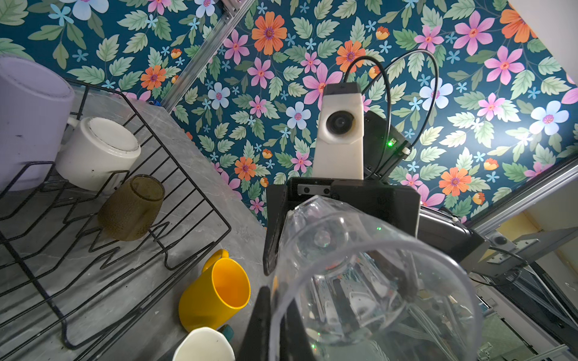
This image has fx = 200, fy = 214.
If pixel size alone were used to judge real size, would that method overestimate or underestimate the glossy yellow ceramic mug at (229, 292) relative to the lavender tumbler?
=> Underestimate
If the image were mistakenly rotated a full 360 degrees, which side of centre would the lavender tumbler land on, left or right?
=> Left
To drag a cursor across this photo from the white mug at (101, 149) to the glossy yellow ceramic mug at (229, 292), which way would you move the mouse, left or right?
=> Right
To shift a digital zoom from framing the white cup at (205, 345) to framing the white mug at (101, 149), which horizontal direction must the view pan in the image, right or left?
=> Left
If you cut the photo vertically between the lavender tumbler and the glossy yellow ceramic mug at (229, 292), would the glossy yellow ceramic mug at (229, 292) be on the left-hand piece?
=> No
